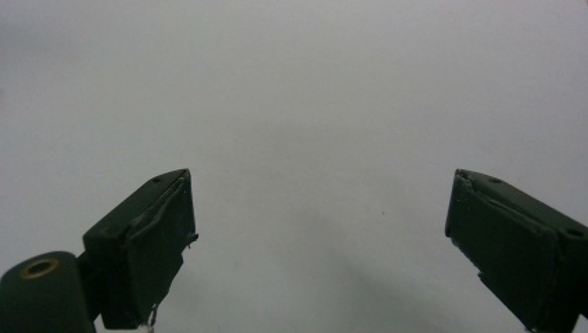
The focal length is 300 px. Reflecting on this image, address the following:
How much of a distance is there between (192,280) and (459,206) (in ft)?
0.36

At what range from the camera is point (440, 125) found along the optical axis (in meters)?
0.18

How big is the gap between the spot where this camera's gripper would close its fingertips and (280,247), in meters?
0.04

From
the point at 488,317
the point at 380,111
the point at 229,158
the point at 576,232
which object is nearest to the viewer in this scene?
the point at 576,232

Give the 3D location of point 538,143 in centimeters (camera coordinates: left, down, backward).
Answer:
(-14.7, -1.4, -17.8)

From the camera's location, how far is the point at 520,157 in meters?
0.17

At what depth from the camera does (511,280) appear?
0.07 meters

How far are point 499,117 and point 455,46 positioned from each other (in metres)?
0.08

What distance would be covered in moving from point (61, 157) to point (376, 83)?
0.20 m

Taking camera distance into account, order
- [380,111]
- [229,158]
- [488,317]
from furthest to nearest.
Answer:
[380,111] → [229,158] → [488,317]

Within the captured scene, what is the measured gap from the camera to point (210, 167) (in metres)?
0.17

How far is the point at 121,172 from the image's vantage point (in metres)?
0.16

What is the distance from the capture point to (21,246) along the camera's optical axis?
13.9cm

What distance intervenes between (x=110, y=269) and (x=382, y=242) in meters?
0.11

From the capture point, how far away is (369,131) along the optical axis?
0.18 metres

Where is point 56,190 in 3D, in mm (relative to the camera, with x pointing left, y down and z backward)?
(124, 12, -156)

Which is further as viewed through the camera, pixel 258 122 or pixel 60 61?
pixel 60 61

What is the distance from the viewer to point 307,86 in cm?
20.4

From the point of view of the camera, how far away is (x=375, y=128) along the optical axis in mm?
183

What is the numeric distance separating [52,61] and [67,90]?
4.1cm

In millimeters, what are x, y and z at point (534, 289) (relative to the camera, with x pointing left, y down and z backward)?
(-52, 26, -65)

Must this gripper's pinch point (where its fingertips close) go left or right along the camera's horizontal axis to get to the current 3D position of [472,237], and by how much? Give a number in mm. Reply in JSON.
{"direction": "right", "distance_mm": 40}

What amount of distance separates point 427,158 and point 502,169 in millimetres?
41

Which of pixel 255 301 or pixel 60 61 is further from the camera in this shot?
pixel 60 61

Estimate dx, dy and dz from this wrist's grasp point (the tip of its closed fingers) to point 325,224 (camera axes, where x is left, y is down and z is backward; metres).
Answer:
(-0.007, 0.019, -0.035)

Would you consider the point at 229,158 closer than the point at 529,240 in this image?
No

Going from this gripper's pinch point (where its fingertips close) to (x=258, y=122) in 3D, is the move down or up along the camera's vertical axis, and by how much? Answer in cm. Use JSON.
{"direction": "up", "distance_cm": 3.6}
